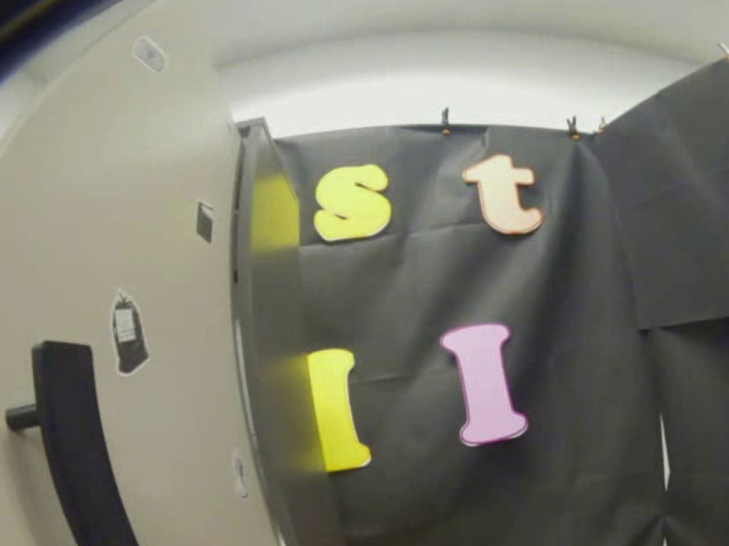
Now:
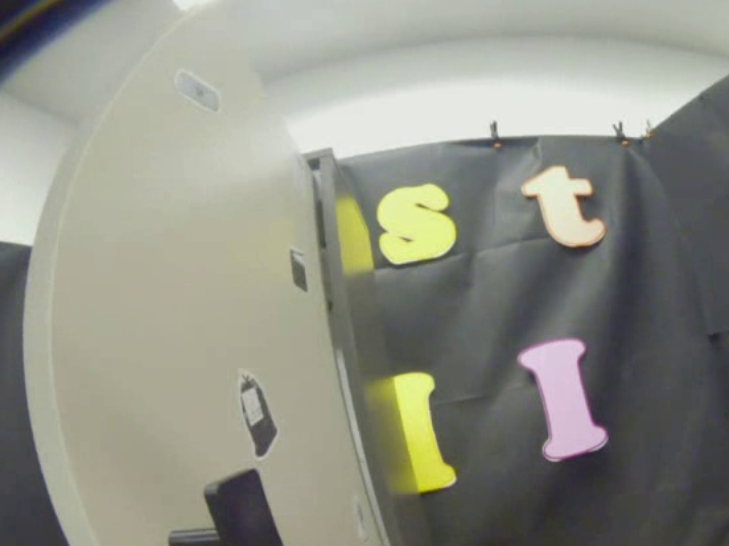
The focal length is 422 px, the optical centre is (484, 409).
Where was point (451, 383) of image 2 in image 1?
[371, 361]
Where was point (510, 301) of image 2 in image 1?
[438, 283]
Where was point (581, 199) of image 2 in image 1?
[522, 188]
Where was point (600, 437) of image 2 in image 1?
[520, 424]
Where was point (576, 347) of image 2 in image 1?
[500, 332]
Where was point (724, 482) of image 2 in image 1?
[649, 478]
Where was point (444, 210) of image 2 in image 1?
[382, 190]
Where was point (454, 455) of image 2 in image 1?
[370, 435]
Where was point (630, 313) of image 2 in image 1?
[560, 302]
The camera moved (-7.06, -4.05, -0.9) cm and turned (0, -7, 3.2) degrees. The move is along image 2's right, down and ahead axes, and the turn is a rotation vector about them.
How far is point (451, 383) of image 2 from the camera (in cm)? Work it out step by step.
Match in image 1: (371, 361)
Lens distortion: too large to triangulate
Depth ~ 93.9 cm
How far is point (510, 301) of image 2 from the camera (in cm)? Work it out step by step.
Match in image 1: (438, 283)
Lens distortion: too large to triangulate
Depth ~ 95.4 cm
